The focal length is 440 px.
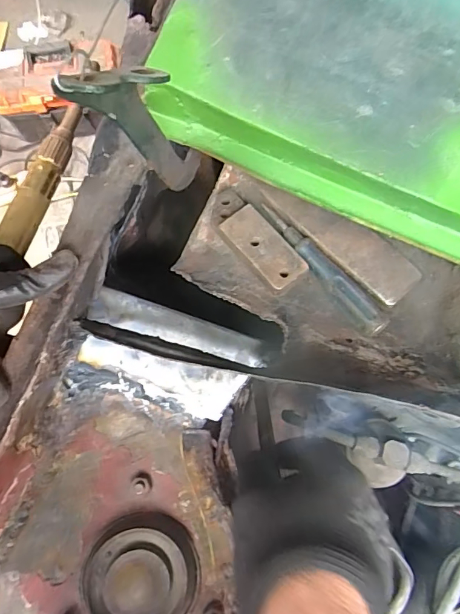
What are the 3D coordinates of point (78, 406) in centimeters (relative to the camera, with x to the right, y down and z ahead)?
(-11.8, 7.7, 34.4)

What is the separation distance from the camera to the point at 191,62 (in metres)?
0.310

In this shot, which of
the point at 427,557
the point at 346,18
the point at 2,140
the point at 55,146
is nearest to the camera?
the point at 346,18

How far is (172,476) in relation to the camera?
1.069 ft

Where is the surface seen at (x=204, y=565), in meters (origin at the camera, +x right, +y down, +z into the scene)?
(-0.017, 0.179, 0.307)

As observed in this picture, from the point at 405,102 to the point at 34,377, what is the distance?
0.304 m

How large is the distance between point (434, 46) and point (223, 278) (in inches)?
9.35

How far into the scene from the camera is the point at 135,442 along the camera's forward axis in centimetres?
33.4

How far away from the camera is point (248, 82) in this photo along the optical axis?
0.299m

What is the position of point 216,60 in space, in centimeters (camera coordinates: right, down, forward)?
(-0.9, -17.0, 30.6)

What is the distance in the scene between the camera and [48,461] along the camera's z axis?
32.9cm

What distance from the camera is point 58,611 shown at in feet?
0.969

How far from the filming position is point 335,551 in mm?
222

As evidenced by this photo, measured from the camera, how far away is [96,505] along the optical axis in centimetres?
31.7

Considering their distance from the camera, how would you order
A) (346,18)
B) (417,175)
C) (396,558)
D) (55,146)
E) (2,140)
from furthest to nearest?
(2,140) > (396,558) > (55,146) > (346,18) > (417,175)

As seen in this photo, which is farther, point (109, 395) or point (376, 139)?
point (109, 395)

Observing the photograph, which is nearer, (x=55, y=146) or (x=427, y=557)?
(x=55, y=146)

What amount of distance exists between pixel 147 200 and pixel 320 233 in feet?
0.799

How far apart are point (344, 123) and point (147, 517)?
300 mm

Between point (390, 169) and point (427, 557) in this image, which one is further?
point (427, 557)

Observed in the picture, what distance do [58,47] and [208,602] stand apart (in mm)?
1519

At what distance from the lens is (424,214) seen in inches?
11.24

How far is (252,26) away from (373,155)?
12.9 centimetres
